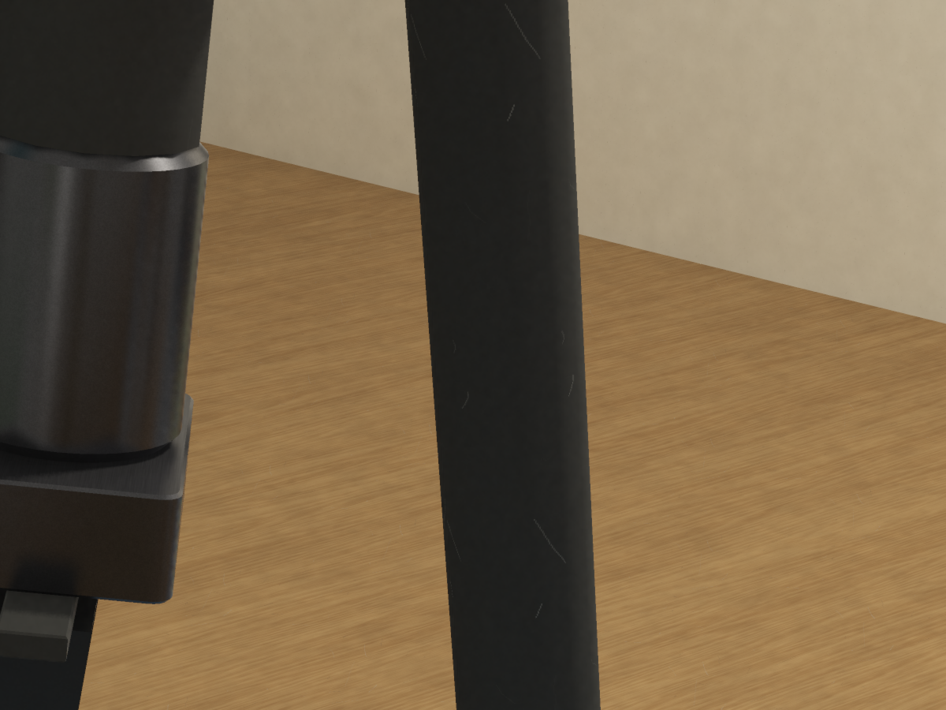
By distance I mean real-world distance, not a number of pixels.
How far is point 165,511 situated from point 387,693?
268.3cm

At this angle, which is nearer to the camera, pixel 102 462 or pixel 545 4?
pixel 102 462

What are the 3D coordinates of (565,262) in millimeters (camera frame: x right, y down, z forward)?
(29, -29, 975)

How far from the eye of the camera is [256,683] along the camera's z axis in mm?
3358

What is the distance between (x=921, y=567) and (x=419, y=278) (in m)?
1.312

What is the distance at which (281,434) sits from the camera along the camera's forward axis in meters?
4.123

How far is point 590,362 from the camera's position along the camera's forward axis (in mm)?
4442

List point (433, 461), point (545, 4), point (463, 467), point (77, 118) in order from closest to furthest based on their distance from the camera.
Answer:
point (77, 118)
point (545, 4)
point (463, 467)
point (433, 461)

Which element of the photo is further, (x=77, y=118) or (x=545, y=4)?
(x=545, y=4)

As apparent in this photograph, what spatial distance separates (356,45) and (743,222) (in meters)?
0.825

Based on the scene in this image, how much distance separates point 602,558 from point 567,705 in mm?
2683

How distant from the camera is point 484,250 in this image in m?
0.962

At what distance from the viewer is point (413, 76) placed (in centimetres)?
95.4

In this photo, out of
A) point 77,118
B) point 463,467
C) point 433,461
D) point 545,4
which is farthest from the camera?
point 433,461

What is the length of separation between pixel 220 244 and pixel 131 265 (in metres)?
4.310

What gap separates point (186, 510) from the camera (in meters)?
3.847

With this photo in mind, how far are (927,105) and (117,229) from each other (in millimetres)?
3998

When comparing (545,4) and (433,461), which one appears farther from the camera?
(433,461)

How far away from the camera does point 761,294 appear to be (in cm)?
477.8

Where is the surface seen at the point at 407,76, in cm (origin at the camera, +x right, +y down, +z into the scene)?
(-10.9, -46.4, 524.9)

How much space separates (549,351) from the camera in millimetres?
982

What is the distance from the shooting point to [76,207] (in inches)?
26.53

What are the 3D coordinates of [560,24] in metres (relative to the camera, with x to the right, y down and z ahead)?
(0.026, -0.099, 0.939)
